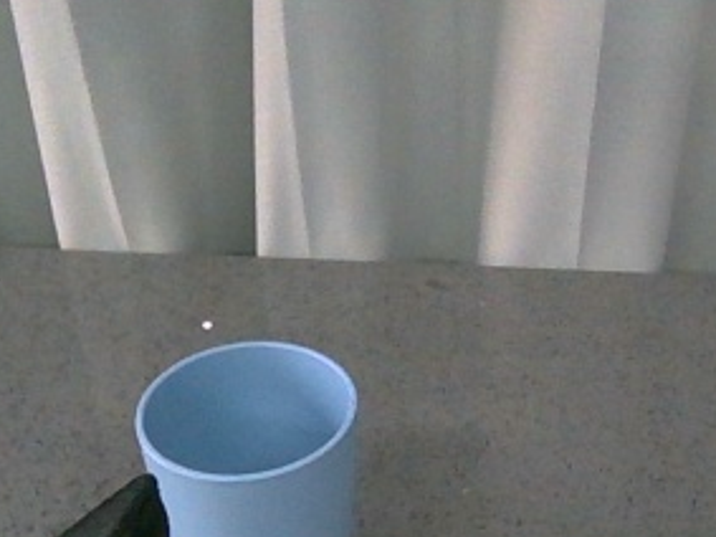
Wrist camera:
Pixel (223, 533) has a depth from the camera of 14.0 inches.
Looking through the camera, pixel (335, 282) is about 26.2 inches away.
Pixel (97, 219) and pixel (274, 290) are 5.2 inches apart.
The scene depth at pixel (97, 219) is 27.3 inches.
The scene depth at pixel (461, 170) is 26.2 inches.
